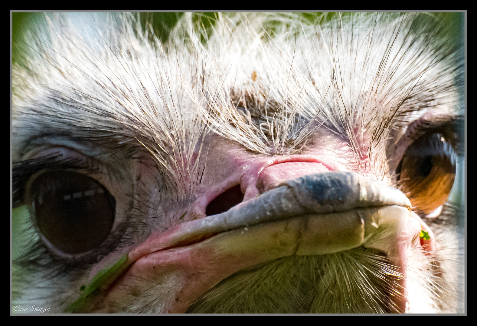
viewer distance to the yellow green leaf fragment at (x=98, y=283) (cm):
20.3
